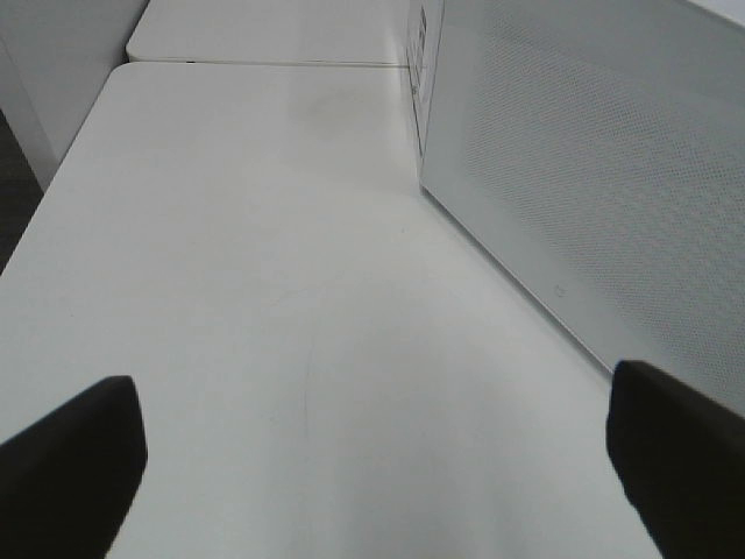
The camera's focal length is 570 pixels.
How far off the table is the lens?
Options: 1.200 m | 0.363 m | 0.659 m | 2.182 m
0.363 m
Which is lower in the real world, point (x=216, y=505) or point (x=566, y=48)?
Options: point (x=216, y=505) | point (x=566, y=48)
point (x=216, y=505)
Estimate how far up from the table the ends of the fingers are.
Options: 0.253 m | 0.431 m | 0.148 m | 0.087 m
0.253 m
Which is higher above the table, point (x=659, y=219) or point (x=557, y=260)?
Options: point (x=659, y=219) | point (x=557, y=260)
point (x=659, y=219)
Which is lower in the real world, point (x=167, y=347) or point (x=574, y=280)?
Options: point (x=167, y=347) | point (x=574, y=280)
point (x=167, y=347)
